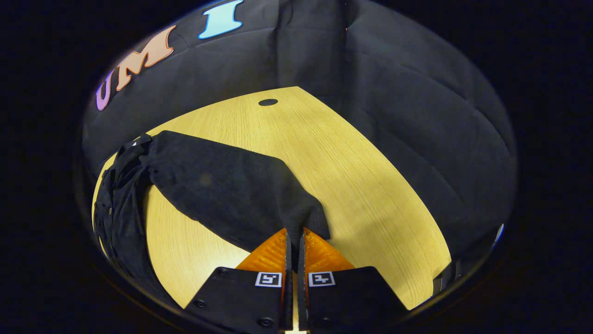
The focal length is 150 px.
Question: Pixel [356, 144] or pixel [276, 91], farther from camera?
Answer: Pixel [276, 91].

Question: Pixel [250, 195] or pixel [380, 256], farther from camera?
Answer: Pixel [250, 195].

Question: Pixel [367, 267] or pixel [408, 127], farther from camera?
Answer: Pixel [408, 127].

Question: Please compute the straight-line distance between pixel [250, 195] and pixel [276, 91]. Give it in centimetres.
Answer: Just about 46.9 cm.

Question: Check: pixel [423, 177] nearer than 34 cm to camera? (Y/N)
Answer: N

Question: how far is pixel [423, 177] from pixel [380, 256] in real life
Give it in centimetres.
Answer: They're about 54.2 cm apart.

